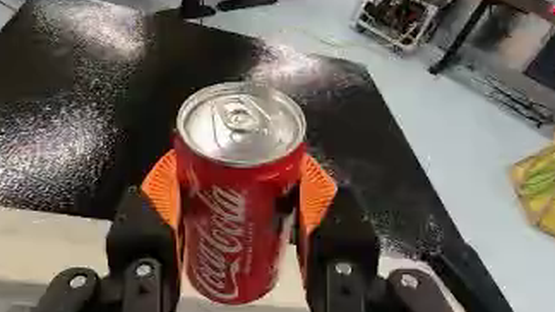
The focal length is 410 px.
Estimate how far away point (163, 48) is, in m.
0.486
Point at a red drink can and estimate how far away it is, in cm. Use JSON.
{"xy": [233, 216], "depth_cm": 13.1}
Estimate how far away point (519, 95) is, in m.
2.863
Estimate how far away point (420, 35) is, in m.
2.670
